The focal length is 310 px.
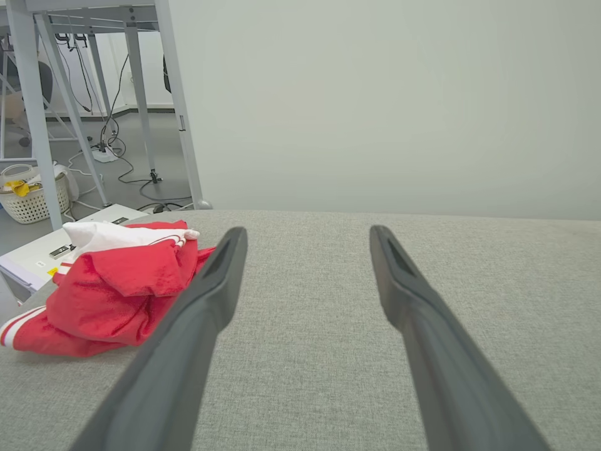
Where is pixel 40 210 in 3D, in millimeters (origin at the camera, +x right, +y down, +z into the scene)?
(-927, -52, 1043)

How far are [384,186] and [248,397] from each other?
1.716 ft

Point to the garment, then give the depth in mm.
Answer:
(116,294), 224 mm

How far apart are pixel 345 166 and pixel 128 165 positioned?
137.5 cm

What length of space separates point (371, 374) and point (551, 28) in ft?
1.955

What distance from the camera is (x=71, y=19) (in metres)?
0.991

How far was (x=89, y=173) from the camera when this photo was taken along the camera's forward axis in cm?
147.1

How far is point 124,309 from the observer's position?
0.230 meters

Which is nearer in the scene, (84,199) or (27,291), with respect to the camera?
(27,291)

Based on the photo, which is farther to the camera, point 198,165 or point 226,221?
point 198,165

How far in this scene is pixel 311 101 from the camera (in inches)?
22.73

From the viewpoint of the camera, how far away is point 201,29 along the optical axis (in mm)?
537

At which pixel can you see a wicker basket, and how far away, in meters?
(31, 198), 1.006 meters

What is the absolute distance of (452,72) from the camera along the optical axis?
516 mm

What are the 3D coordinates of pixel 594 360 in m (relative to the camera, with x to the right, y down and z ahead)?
(0.230, 0.106, 0.233)

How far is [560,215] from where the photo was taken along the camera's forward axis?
618 mm

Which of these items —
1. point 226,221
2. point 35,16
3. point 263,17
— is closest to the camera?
point 226,221

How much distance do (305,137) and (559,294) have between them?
0.473m

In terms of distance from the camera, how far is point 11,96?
5.395 ft
